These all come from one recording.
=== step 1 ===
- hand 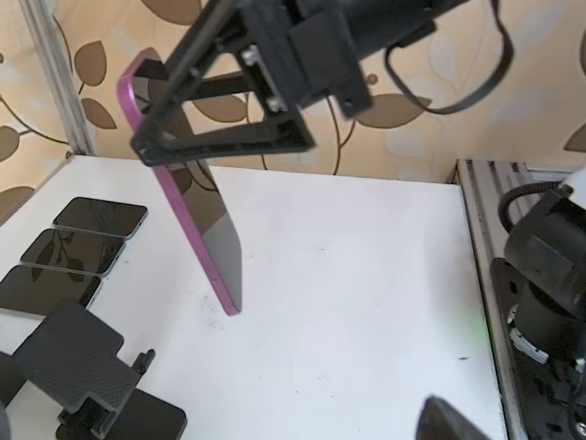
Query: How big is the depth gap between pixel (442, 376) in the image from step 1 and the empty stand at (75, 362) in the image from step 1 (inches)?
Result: ~4.8 inches
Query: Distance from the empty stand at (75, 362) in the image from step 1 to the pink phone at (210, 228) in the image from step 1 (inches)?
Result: ~7.8 inches
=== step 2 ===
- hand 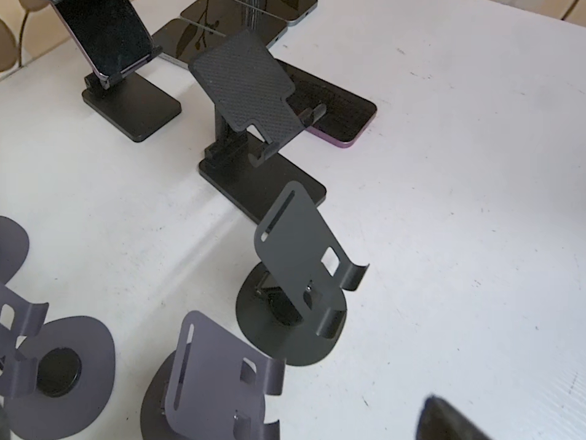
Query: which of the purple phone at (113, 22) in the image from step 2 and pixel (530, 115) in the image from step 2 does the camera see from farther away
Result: pixel (530, 115) in the image from step 2
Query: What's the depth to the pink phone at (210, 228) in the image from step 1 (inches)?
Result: ~8.8 inches
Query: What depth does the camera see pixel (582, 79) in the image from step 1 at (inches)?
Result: ~24.6 inches
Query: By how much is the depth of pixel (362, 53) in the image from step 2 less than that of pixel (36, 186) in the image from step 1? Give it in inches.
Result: 7.7 inches
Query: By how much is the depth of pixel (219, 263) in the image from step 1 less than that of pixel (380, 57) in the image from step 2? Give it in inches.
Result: 12.0 inches
